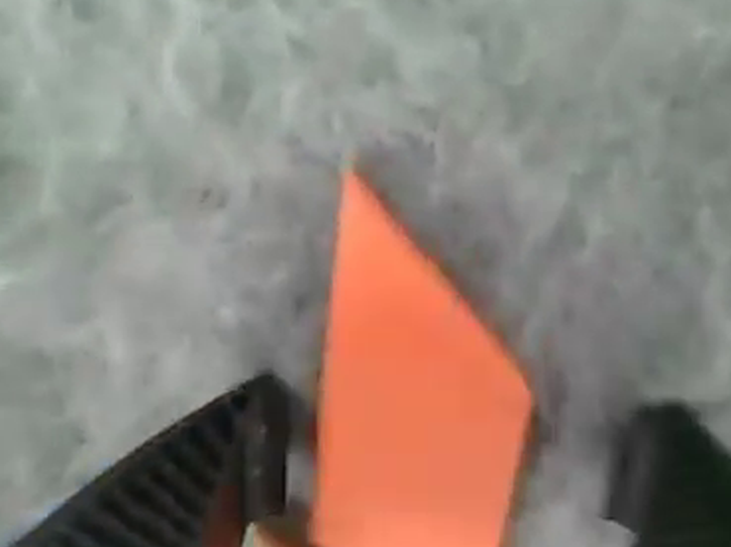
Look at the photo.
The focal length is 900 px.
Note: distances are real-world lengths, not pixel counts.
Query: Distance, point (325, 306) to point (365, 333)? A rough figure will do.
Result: Approximately 6 millimetres.
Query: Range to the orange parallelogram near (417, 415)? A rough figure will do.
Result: It's roughly 111 millimetres from the lens.
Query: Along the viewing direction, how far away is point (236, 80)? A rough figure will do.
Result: Point (236, 80) sits about 97 millimetres away.
